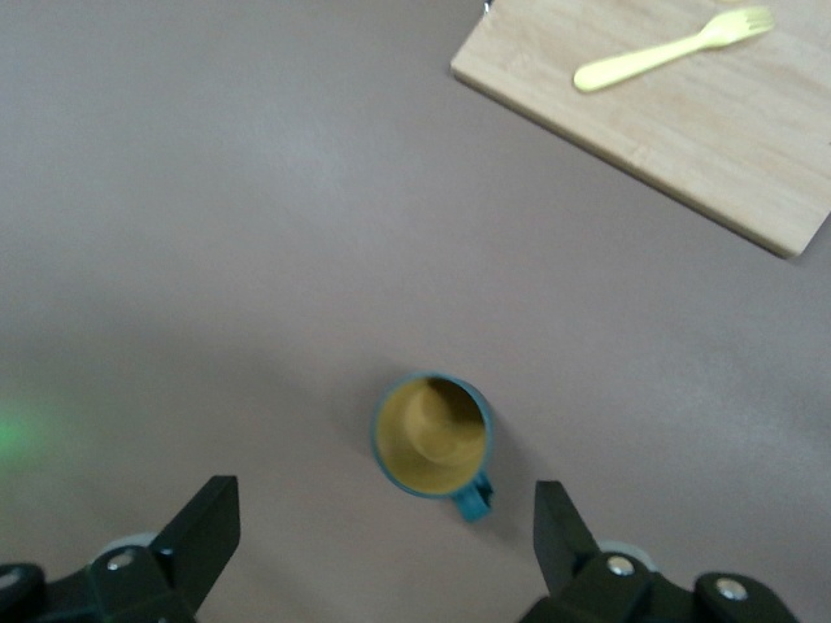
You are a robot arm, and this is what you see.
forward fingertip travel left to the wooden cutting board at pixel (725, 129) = 0.257 m
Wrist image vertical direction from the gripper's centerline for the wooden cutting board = up
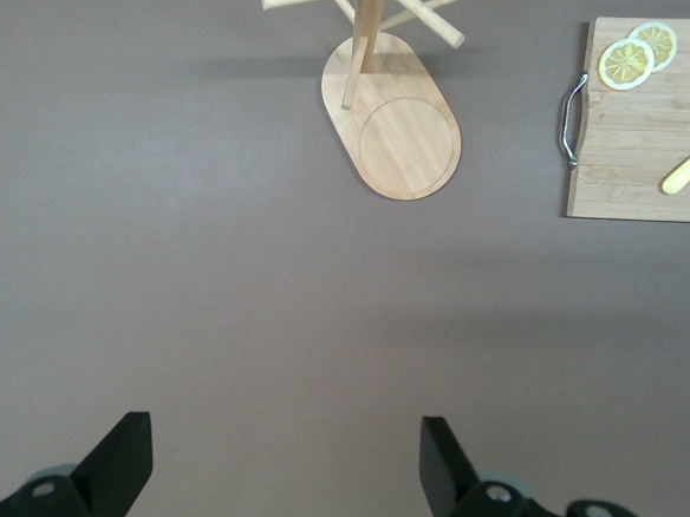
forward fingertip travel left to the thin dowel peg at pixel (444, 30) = 0.166 m
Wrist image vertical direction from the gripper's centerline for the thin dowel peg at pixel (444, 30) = up
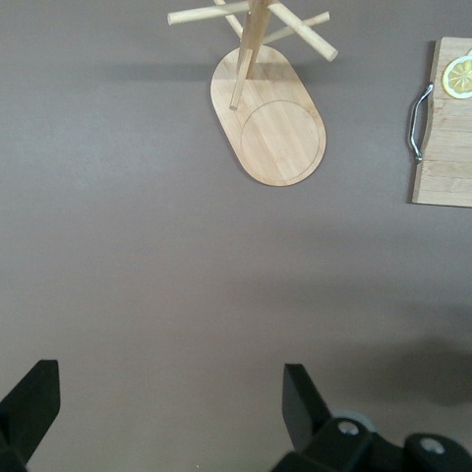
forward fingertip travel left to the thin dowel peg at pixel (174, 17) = 0.222 m
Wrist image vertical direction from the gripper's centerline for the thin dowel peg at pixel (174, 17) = up
